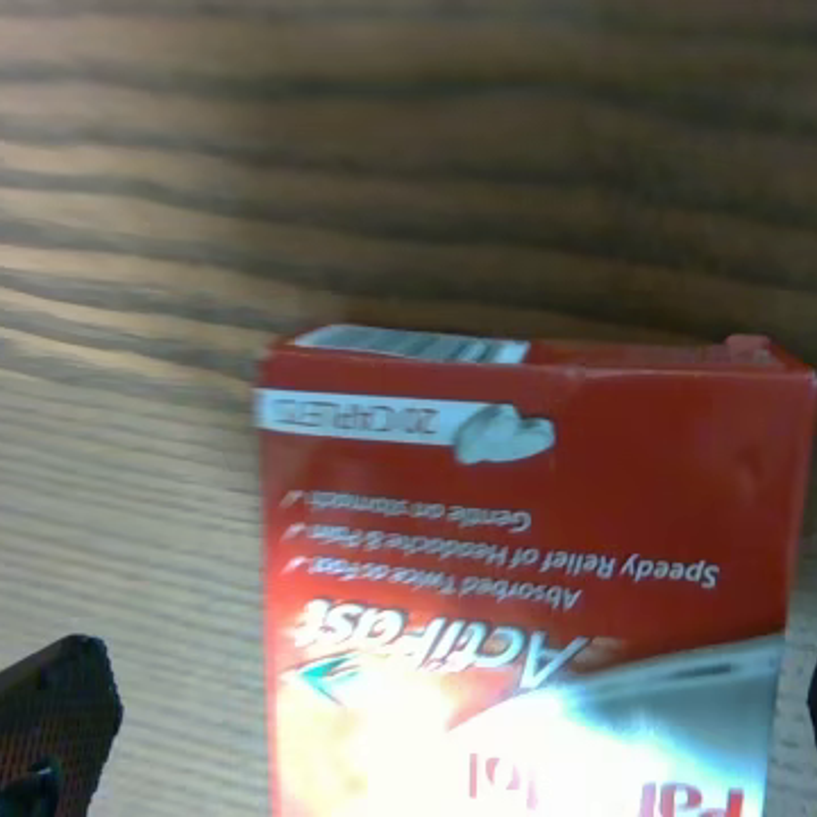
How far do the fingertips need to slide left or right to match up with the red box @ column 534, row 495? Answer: 0.012 metres right.
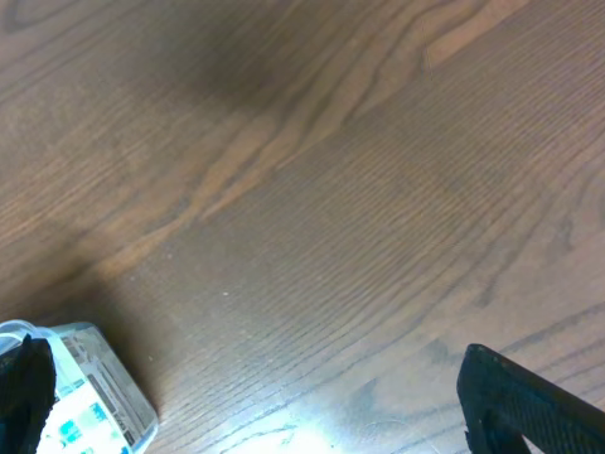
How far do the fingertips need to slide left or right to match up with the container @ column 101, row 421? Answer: 0.105 metres left.
